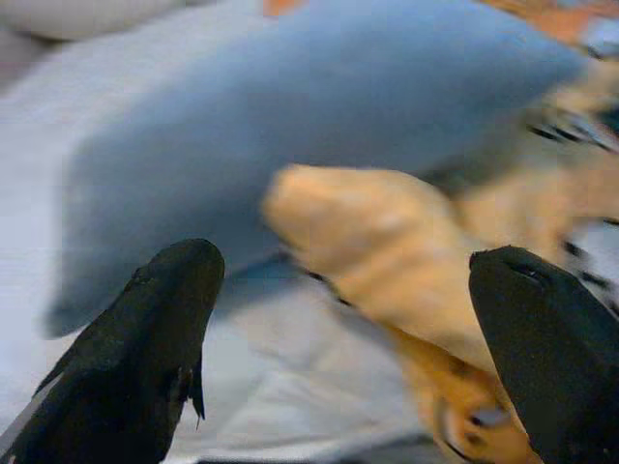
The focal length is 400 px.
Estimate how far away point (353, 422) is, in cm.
30.5
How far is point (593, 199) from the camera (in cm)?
28.9
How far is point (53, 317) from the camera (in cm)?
26.8
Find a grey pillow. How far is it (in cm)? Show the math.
Position in the image: (394, 84)
Endpoints: (62, 245), (507, 15)
Span in the image = sqrt((507 - 62)^2 + (245 - 15)^2) = 501 px
True span: about 34.0 cm
Depth = focal length * true span / span in the image = 400 * 34.0 / 501 = 27.1 cm
